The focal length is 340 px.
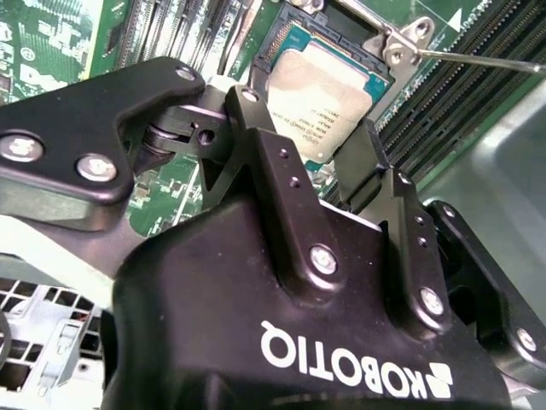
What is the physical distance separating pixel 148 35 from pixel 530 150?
170 millimetres

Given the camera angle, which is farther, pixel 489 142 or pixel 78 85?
pixel 489 142

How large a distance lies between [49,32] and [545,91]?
21.4cm

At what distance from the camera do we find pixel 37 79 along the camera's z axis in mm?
147

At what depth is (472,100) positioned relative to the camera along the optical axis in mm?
154

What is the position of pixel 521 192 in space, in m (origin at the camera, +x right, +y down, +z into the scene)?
(0.107, -0.005, 0.145)

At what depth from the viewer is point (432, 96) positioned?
15.3cm

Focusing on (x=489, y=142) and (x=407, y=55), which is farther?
(x=489, y=142)

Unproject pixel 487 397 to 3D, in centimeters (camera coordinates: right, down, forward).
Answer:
(4.2, 3.8, 6.5)

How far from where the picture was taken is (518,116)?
158 millimetres

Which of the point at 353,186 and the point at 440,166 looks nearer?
the point at 353,186

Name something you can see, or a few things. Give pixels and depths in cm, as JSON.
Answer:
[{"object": "thin metal locking lever", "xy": [478, 59], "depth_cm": 11.1}, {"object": "cpu", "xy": [328, 90], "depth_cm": 12.8}]

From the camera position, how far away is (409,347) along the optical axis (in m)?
0.07

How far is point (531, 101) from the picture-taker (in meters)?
0.15

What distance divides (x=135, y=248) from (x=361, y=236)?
2.04 inches

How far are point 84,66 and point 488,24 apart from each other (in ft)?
0.55

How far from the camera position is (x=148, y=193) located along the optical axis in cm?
19.2

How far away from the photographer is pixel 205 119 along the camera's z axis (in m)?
0.10
